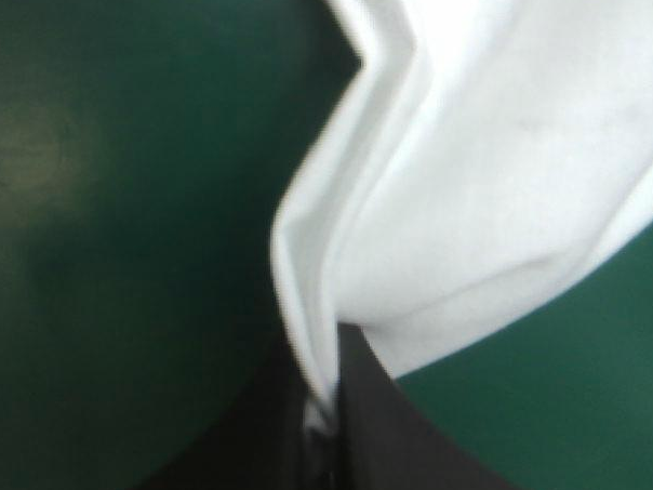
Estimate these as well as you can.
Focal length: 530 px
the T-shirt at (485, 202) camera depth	12 centimeters
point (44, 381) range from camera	12 centimeters
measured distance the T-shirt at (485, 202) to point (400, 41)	4 centimeters
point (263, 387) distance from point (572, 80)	9 centimeters
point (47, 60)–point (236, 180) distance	4 centimeters
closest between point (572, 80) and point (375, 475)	point (375, 475)
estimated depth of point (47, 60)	10 centimeters
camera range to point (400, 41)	10 centimeters
